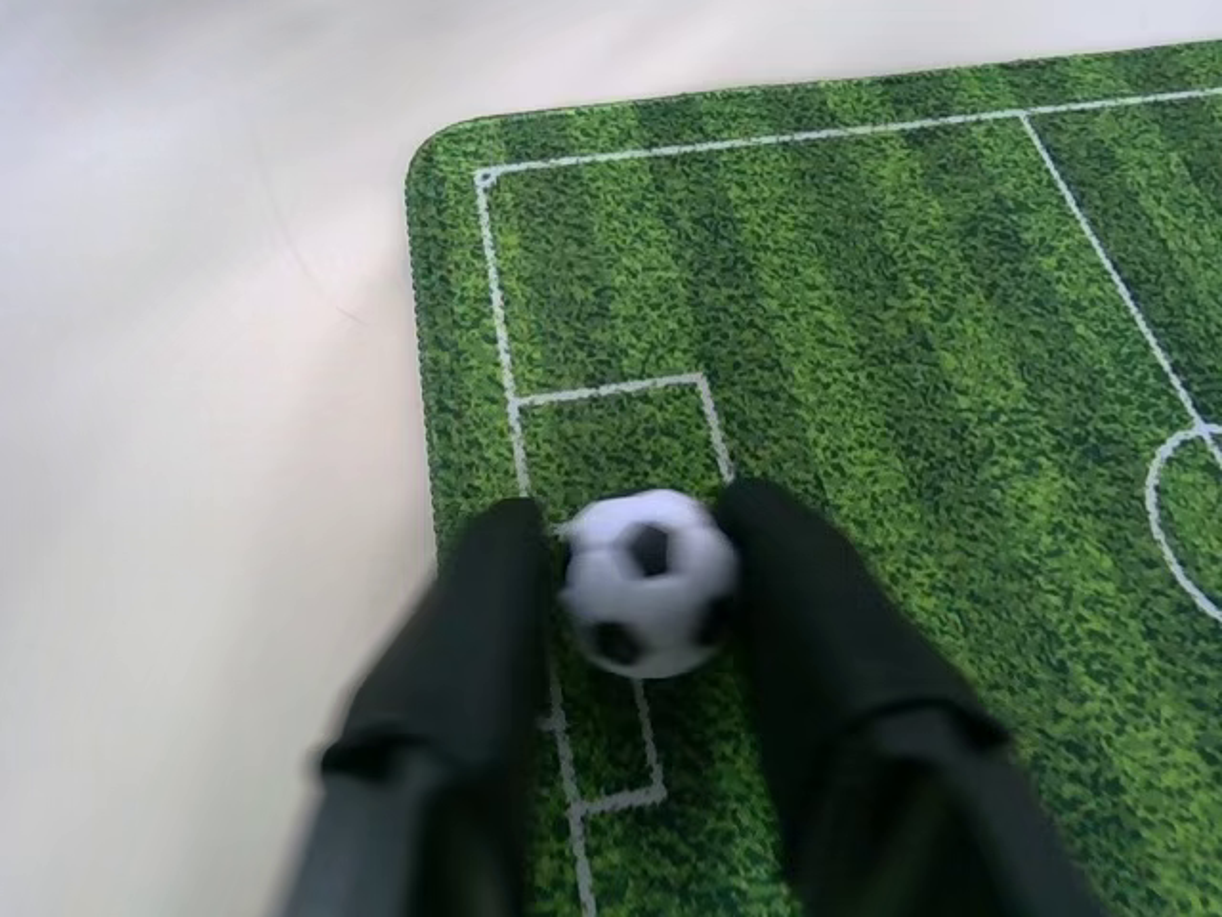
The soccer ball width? 21 millimetres.
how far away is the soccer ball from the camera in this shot 84 millimetres.
